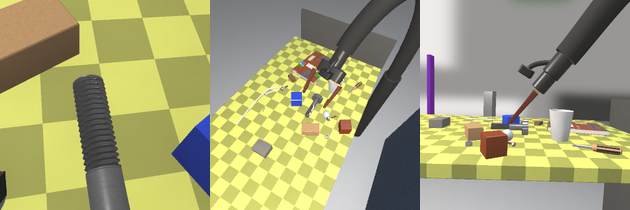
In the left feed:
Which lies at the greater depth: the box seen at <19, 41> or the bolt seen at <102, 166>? The box
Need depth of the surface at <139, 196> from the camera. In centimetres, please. 17.4 cm
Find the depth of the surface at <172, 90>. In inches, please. 8.3 in
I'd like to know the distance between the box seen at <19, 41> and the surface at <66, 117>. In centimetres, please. 5.7 cm
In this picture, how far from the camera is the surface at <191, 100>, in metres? 0.207 m
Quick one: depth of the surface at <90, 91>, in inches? 6.6 in
